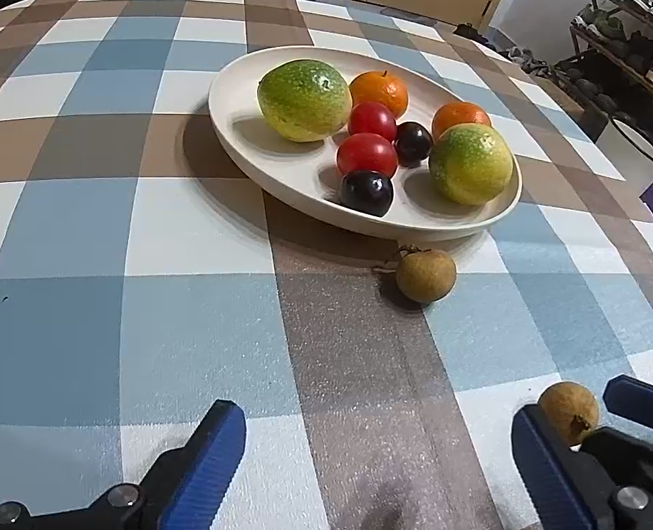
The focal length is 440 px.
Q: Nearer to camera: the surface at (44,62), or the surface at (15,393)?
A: The surface at (15,393).
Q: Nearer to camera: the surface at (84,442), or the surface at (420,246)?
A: The surface at (84,442).
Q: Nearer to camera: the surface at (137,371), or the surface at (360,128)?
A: The surface at (137,371).
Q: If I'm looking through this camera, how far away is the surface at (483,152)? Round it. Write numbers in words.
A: Twenty-five centimetres.
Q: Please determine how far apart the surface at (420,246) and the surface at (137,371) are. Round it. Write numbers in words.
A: Sixteen centimetres.
